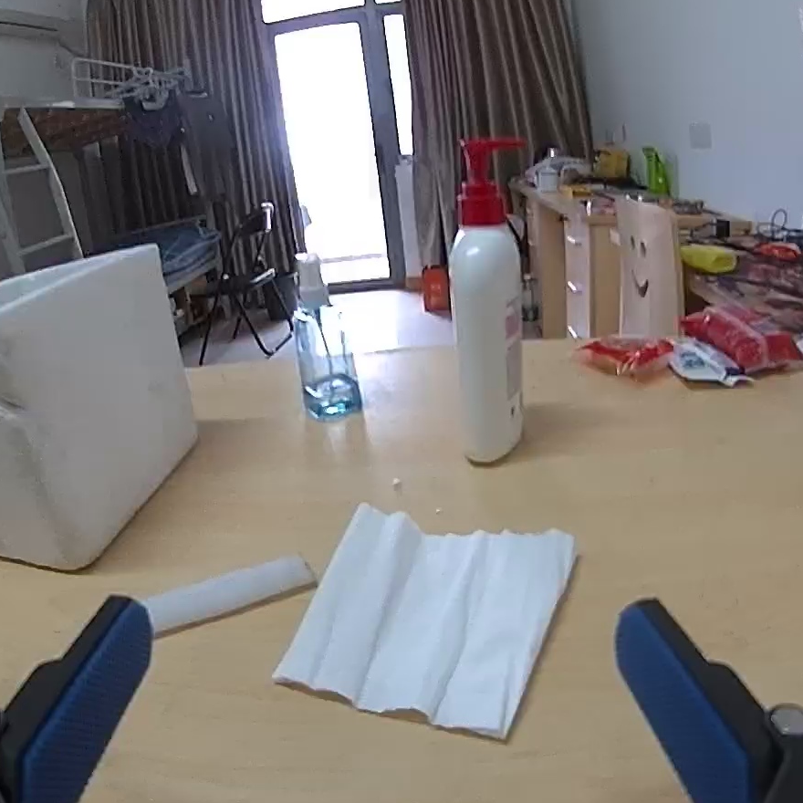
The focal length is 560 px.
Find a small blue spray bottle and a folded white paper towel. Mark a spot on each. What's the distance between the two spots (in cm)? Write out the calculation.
Small blue spray bottle: at (325, 358), depth ~ 42.2 cm
Folded white paper towel: at (435, 627), depth ~ 23.2 cm
Gap across the image ~ 15.8 cm
Depth gap = 42.2 - 23.2 = 19.0 cm
Distance = sqrt(gap across the image**2 + depth gap**2) = sqrt(15.8**2 + 19.0**2) = 24.7 cm
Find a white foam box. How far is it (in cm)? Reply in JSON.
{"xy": [34, 403], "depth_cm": 25.2}
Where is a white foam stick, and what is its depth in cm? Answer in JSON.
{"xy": [231, 593], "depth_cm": 26.3}
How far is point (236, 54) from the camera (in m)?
2.95
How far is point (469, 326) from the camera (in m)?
0.32
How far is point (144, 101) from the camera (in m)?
2.32
